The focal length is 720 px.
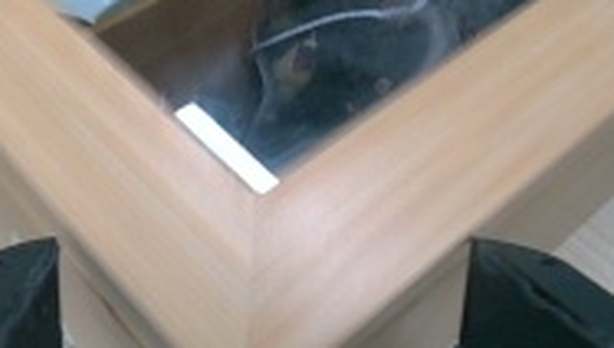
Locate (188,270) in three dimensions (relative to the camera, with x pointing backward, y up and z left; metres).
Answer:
(-0.093, -0.013, 0.016)

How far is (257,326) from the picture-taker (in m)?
0.090

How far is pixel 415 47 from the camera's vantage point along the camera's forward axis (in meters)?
0.163

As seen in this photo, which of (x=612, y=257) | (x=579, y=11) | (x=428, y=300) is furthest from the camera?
(x=612, y=257)

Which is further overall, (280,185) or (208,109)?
(208,109)

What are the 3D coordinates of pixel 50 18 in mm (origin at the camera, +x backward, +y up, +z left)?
(-119, 27, 44)

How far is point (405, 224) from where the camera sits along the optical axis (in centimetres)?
10.3

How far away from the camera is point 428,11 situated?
16.7 centimetres

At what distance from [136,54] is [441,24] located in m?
0.067

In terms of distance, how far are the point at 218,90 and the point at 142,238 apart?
8.5 centimetres

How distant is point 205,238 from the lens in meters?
0.097

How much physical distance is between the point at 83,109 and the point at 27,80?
1.1cm

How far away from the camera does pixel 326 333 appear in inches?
3.58

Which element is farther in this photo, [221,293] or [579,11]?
[579,11]

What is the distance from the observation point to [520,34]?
13.0 cm

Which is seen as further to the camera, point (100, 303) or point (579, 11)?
point (579, 11)

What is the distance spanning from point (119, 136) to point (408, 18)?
0.083m

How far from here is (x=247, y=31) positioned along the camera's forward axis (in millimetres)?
171

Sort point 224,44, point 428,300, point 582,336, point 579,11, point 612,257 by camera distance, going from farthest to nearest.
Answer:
point 612,257, point 224,44, point 579,11, point 428,300, point 582,336

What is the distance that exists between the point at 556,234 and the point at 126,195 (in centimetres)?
12.4

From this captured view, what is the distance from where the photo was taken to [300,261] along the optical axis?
0.097 metres

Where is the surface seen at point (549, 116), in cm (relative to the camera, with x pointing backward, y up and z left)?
(-11.9, 0.9, -3.7)

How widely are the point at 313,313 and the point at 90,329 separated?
0.053 metres
